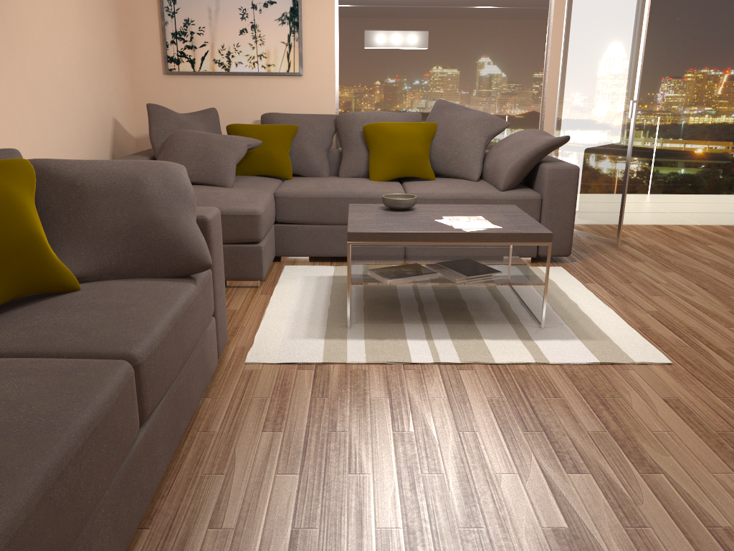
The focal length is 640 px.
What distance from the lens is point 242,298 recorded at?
4.08 m

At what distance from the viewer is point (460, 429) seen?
2533 mm

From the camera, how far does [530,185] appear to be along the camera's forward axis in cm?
515

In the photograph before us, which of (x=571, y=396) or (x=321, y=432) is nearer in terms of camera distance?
(x=321, y=432)

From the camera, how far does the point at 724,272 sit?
4.74 metres

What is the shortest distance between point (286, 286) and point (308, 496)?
2.29 m

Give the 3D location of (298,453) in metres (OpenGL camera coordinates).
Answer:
(-0.25, -0.66, -2.36)

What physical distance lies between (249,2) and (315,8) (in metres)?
0.59

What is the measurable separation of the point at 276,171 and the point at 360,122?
83 centimetres

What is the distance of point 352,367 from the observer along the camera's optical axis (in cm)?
308

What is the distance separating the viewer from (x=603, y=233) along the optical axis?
5681 millimetres

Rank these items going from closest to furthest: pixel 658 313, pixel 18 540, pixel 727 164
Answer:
pixel 18 540 < pixel 658 313 < pixel 727 164

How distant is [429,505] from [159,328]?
105 cm

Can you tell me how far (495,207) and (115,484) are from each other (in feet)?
9.97

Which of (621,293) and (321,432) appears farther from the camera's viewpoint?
(621,293)

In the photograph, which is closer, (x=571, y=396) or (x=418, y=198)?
(x=571, y=396)

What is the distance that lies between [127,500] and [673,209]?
6952 millimetres

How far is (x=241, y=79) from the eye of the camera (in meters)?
5.90

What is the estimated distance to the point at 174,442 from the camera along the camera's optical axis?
224 cm

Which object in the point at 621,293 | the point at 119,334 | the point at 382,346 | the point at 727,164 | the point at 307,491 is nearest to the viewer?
the point at 119,334

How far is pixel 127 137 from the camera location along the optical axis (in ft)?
19.1

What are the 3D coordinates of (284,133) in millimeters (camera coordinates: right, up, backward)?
(-704, 1215, -5455)

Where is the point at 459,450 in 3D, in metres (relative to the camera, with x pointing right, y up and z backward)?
(0.35, -0.66, -2.38)
